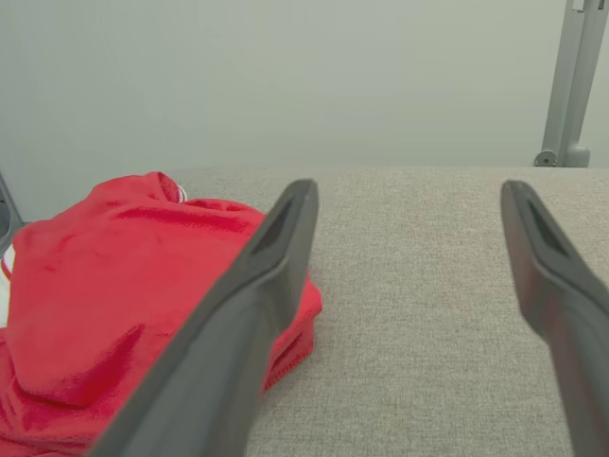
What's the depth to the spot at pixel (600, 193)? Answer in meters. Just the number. 0.37
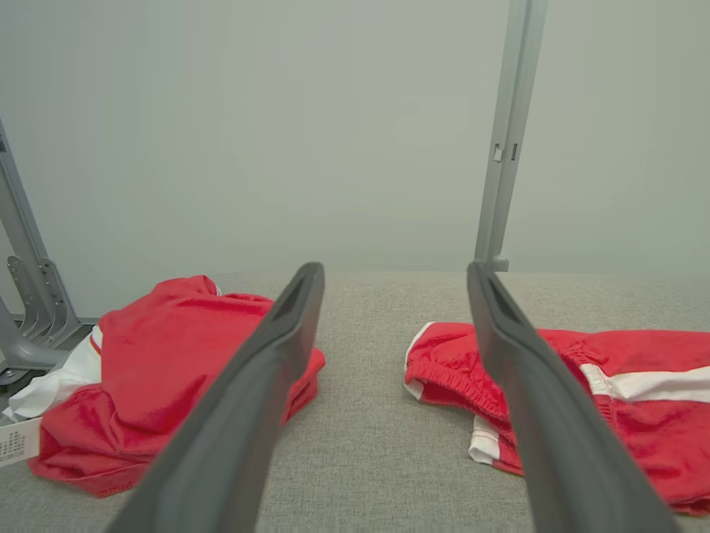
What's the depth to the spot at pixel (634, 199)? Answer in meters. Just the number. 0.75
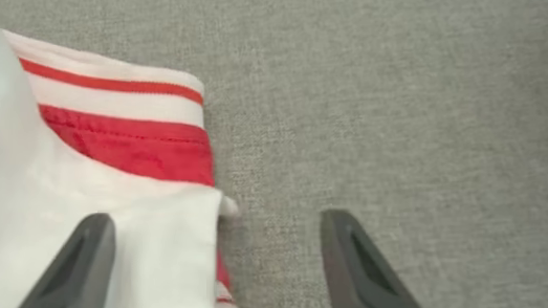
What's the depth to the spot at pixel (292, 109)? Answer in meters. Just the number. 0.17
